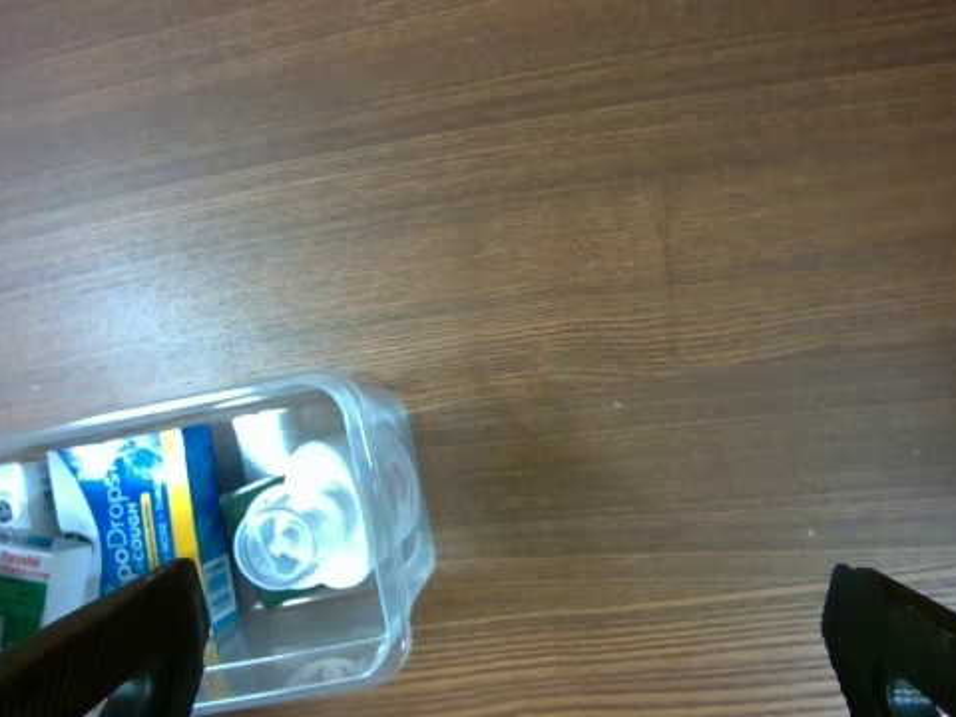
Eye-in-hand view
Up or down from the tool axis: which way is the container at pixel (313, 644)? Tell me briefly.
You'd move down.

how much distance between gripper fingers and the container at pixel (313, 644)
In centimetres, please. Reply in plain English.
Distance from the fingertips to the container at pixel (313, 644): 32 centimetres.

